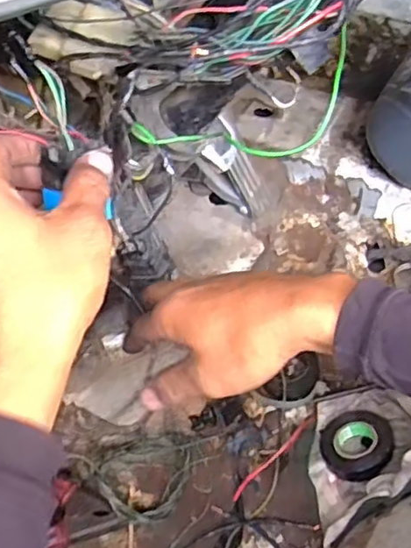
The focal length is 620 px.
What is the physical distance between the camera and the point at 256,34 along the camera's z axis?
0.35 metres

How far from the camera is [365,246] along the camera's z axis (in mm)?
786

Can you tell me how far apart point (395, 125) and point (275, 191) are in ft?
0.63

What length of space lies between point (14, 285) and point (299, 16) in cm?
20.9

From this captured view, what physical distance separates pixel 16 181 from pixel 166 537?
324mm

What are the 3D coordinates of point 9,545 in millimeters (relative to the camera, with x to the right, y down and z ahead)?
(-71, 100, 263)

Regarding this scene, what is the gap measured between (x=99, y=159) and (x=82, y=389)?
31.9 cm

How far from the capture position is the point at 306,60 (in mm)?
358

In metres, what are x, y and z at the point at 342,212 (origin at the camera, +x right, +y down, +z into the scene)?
(0.187, -0.085, 0.818)

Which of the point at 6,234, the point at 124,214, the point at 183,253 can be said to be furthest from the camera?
the point at 183,253

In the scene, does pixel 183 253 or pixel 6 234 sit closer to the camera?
pixel 6 234

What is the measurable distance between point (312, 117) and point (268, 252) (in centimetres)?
25.7

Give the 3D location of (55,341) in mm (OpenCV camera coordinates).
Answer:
(-65, 28, 296)

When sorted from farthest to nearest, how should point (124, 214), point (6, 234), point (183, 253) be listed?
point (183, 253) → point (124, 214) → point (6, 234)

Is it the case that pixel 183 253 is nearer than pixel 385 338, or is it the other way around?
pixel 385 338

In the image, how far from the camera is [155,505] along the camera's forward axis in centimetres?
55.9

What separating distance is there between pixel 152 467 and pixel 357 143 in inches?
20.07

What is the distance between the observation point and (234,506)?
1.838 ft

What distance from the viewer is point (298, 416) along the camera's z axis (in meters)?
0.61

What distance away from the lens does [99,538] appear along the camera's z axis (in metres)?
0.54

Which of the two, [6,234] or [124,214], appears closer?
[6,234]

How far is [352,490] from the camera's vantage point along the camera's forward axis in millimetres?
544

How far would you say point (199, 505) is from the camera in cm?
56.0
